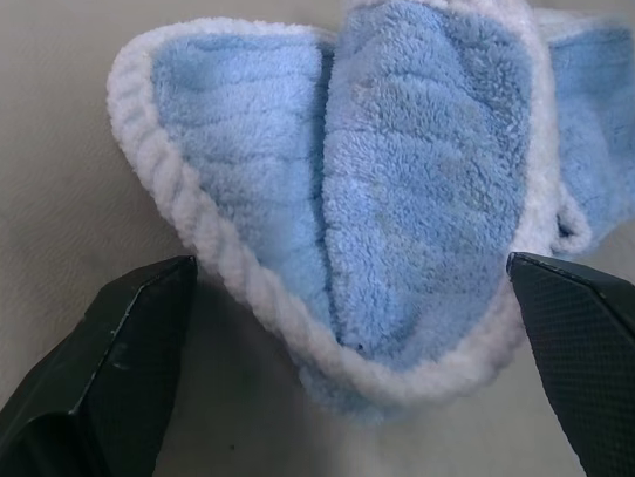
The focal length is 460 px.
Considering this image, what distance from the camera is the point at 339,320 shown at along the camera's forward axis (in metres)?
0.10

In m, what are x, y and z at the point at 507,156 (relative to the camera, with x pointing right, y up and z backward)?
(0.046, 0.020, -0.111)

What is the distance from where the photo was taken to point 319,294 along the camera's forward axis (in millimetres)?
97

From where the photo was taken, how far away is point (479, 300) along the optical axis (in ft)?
0.33

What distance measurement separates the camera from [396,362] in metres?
0.09

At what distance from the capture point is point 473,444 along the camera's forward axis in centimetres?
12.4

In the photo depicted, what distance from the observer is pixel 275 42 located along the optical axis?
122mm

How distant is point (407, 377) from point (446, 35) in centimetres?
8.1

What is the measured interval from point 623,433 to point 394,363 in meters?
0.04

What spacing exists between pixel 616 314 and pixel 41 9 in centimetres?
13.3

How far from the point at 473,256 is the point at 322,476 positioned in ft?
0.19

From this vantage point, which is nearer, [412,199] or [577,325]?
[577,325]

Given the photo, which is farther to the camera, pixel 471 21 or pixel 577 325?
pixel 471 21

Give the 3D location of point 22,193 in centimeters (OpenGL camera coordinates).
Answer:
(-5.8, 0.9, -8.9)

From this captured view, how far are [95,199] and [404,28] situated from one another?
8.1cm

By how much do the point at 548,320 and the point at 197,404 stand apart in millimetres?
68

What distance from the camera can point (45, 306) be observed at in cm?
8.4

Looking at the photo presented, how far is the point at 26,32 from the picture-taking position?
0.334 ft

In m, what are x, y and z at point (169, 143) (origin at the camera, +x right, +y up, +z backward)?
(-0.029, 0.019, -0.091)

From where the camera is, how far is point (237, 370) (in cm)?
9.6
